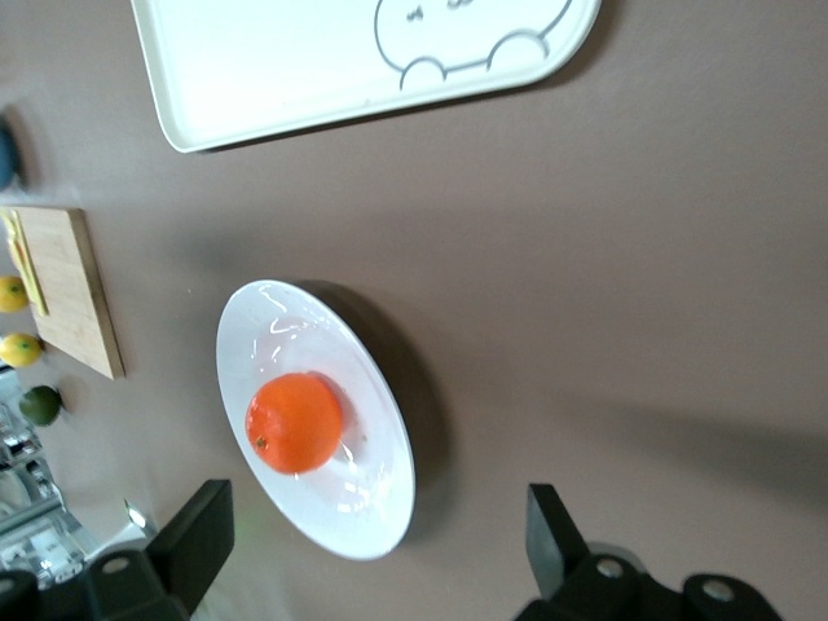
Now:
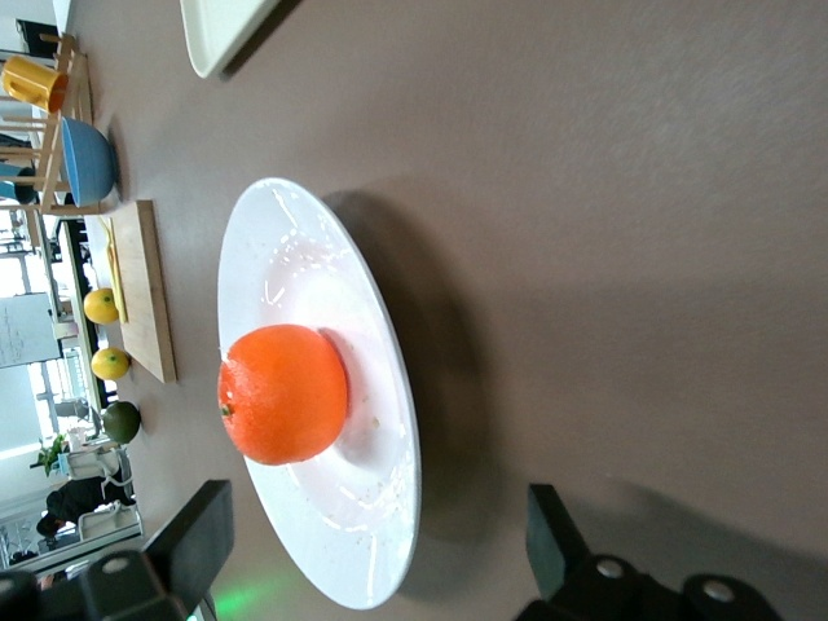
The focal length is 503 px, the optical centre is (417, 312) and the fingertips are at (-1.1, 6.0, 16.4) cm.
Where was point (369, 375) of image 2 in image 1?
[358, 407]
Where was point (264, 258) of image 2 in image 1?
[260, 326]
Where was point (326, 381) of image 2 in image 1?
[329, 414]
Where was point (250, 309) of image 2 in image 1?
[247, 357]
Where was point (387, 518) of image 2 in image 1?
[382, 502]
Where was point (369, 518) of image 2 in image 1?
[366, 502]
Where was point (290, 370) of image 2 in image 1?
[305, 411]
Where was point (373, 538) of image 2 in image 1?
[370, 515]
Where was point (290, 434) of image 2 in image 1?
[307, 454]
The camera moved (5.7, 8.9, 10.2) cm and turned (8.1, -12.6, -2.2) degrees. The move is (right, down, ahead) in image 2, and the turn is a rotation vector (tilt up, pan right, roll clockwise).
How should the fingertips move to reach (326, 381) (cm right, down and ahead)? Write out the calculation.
In image 1: (329, 414)
Lens distortion: small
Without the rotation = (329, 414) rotated by (-8.1, 12.6, 2.2) degrees = (434, 487)
Shift in x = 434 - 326 = 108 px
Pixels from centre = 434 - 417 = 17 px
Depth = (focal length * move right - pixels from centre * move ahead) / shift = (503 * 5.7 - 17 * 10.2) / 108 = (2867.1 - 173.4) / 108 = 2693.7 / 108 = 24.9 cm
Right of the camera = (x - centre x) * depth / focal length = (326 - 417) * 24.9 / 503 = -4.5 cm
Down from the camera = (y - centre y) * depth / focal length = (381 - 312) * 24.9 / 503 = 3.4 cm
Offset = (right, down, depth) - fingertips = (-4.5, 3.4, 24.9) - (-1.1, 6.0, 16.4) = (-3.4, -2.6, 8.5) cm
Would closing now pinch that exact spot? no
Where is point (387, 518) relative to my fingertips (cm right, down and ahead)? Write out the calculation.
In image 1: (382, 502)
Lens distortion: small
Without the rotation = (382, 502) rotated by (-8.1, 12.6, 2.2) degrees = (485, 591)
Shift in x = 485 - 387 = 98 px
Pixels from centre = 485 - 417 = 68 px
Depth = (focal length * move right - pixels from centre * move ahead) / shift = (503 * 5.7 - 68 * 10.2) / 98 = (2867.1 - 693.6) / 98 = 2173.5 / 98 = 22.2 cm
Right of the camera = (x - centre x) * depth / focal length = (387 - 417) * 22.2 / 503 = -1.3 cm
Down from the camera = (y - centre y) * depth / focal length = (518 - 312) * 22.2 / 503 = 9.1 cm
Offset = (right, down, depth) - fingertips = (-1.3, 9.1, 22.2) - (-1.1, 6.0, 16.4) = (-0.2, 3.1, 5.8) cm
Would closing now pinch that exact spot? no
